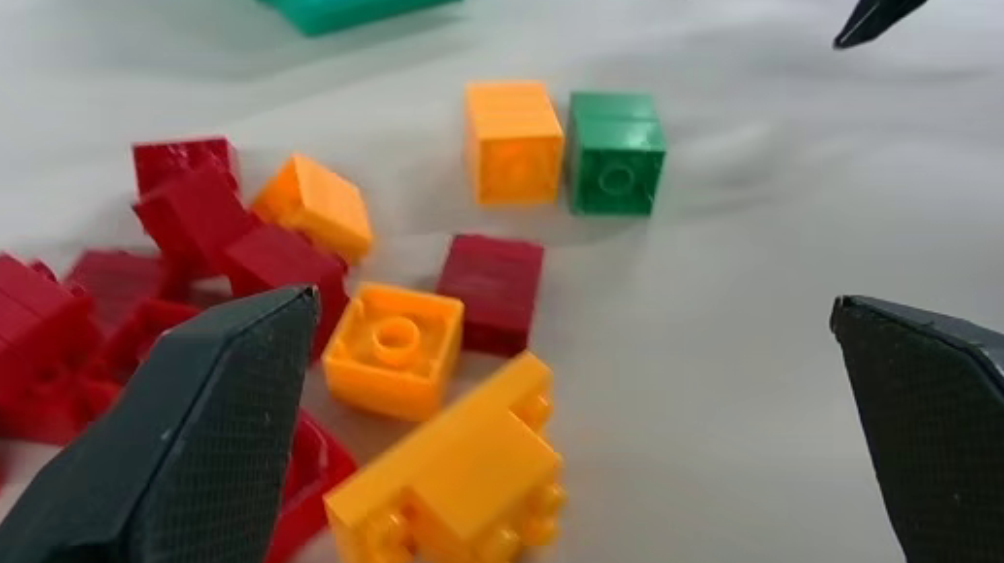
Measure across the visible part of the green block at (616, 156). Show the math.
Physical size ~ 4.4 cm
Edge pixels: (616, 94), (616, 214)
Apparent size = 214 - 94 = 120 px
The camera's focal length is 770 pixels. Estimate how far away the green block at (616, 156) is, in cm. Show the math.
Depth = focal length * physical size / apparent size = 770 * 4.4 / 120 = 28.2 cm
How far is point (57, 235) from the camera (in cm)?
25.4
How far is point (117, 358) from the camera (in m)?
0.192
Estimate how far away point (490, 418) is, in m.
0.174
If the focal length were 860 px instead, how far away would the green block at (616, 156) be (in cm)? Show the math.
Depth = focal length * physical size / apparent size = 860 * 4.4 / 120 = 31.5 cm
